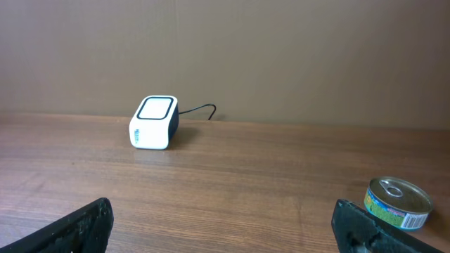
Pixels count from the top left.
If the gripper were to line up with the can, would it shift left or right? right
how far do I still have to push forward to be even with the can approx. 165 millimetres
